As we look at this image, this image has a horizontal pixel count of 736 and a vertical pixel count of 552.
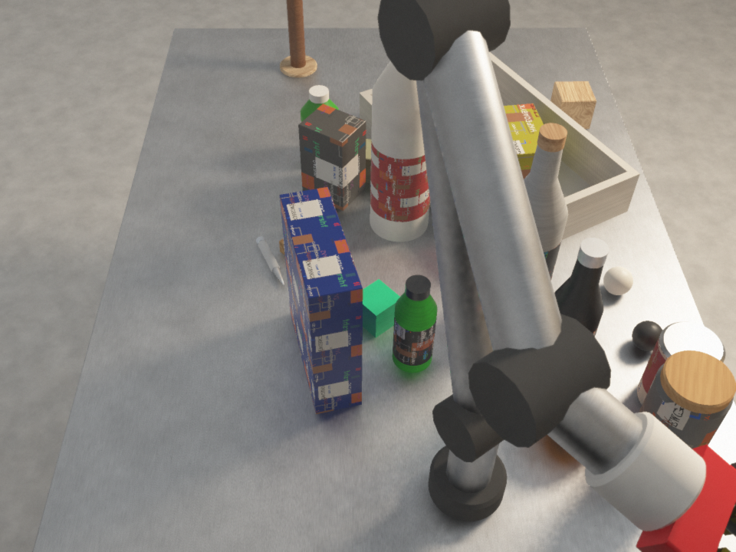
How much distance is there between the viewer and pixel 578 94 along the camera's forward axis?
135.3 cm

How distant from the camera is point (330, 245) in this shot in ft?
2.892

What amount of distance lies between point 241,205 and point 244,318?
0.747 feet

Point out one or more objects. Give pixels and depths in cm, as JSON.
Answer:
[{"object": "ball", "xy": [618, 280], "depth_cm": 109.7}, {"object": "bottle", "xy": [414, 326], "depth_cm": 96.2}]

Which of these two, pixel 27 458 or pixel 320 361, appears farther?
pixel 27 458

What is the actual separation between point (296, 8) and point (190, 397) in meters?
0.741

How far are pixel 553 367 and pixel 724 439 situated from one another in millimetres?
558

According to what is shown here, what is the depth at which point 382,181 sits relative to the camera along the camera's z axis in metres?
1.119

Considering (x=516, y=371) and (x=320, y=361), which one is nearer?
(x=516, y=371)

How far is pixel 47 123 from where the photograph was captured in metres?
2.745

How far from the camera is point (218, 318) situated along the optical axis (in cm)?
108.8

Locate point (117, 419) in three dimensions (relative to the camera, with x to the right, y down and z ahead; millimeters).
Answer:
(-303, 174, 977)

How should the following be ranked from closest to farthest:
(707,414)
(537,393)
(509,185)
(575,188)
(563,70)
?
(537,393), (509,185), (707,414), (575,188), (563,70)

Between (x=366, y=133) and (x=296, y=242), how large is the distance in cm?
51.9

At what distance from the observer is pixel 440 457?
0.907m

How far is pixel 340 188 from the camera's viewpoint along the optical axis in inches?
47.51

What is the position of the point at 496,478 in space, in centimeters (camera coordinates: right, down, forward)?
(14.2, 22.4, 89.0)

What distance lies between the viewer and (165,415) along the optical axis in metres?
0.983
